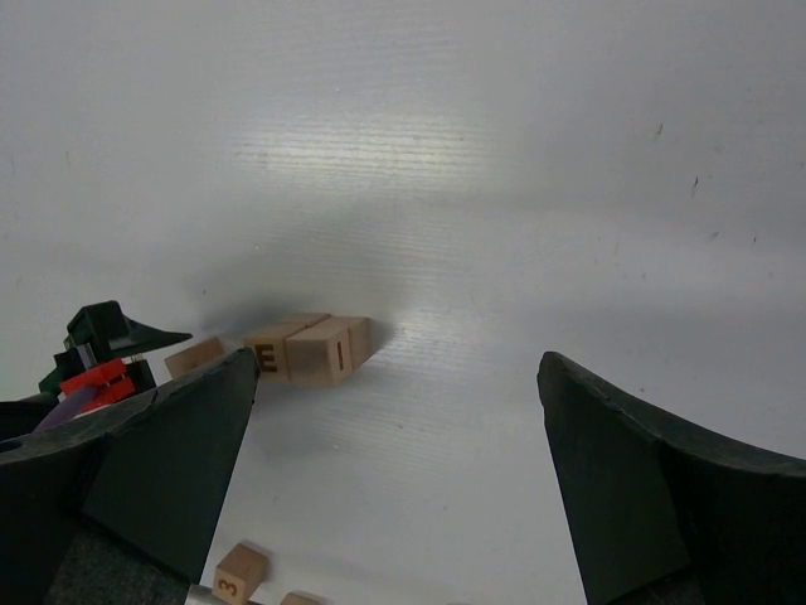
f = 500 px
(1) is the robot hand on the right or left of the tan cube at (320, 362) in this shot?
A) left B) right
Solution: B
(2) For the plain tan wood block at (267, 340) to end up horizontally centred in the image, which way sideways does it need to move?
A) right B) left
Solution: A
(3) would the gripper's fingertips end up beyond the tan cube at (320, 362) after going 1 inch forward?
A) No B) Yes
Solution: A
